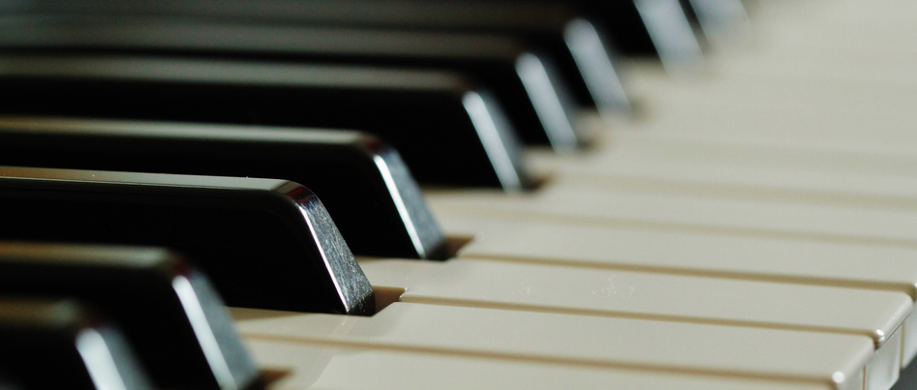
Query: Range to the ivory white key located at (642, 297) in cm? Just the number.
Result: 15.8
